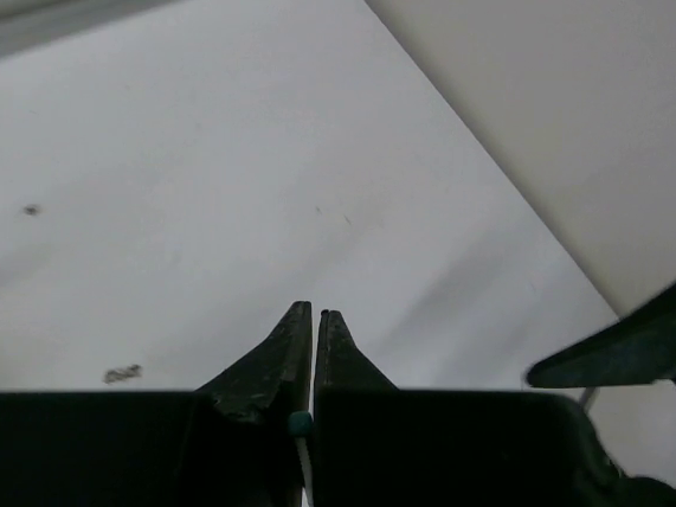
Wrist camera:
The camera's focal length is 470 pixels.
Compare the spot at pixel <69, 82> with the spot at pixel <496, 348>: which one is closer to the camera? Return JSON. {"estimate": "spot at pixel <69, 82>"}
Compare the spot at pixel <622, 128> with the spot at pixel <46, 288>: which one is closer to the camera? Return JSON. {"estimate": "spot at pixel <46, 288>"}
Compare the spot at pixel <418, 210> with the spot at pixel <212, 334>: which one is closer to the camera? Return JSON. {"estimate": "spot at pixel <212, 334>"}
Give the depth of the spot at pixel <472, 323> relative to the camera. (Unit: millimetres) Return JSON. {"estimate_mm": 570}
